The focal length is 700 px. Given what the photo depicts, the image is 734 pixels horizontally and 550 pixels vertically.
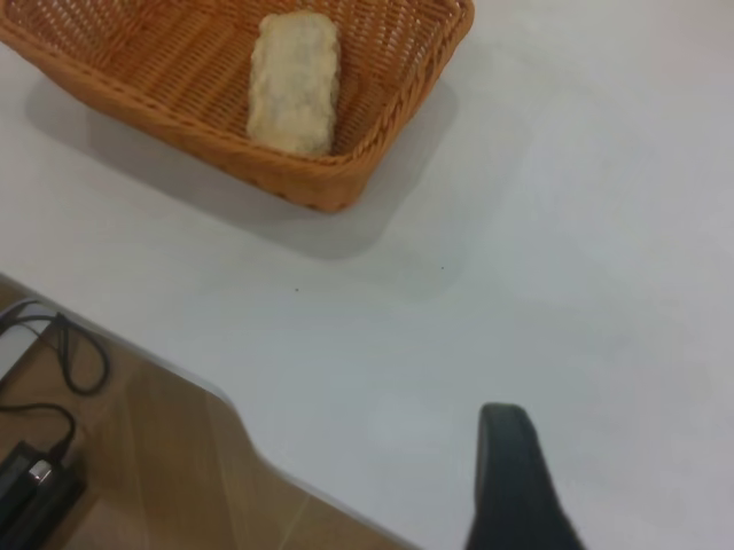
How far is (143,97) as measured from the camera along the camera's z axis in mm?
431

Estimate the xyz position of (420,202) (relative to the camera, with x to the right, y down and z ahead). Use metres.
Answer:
(0.043, -0.057, 0.508)

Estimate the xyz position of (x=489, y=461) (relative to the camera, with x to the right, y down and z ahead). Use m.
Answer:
(0.019, 0.027, 0.103)

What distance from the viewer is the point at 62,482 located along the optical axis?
3.923 feet

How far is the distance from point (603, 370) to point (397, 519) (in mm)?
165

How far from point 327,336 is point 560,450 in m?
0.159

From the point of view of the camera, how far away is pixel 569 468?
1.374 feet

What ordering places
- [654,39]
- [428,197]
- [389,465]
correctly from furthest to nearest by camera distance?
[654,39] > [428,197] > [389,465]

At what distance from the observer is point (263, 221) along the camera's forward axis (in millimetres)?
491

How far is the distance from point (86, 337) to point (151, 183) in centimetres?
96.2

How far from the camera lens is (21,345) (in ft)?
4.401

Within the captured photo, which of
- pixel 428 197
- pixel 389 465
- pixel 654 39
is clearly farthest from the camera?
pixel 654 39

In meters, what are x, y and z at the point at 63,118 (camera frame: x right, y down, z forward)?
(-0.223, -0.121, 0.527)

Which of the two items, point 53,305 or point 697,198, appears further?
point 697,198

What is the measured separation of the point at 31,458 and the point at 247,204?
0.925 meters

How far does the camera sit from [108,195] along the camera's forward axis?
0.495m

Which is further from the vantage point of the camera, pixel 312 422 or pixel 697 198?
pixel 697 198

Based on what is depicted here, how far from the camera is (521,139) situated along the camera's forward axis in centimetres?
54.3

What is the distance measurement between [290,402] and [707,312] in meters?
0.287

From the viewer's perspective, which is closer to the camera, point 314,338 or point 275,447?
point 275,447

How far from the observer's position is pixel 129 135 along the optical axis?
522 millimetres

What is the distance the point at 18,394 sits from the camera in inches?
51.62

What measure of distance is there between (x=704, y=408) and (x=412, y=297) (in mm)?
196
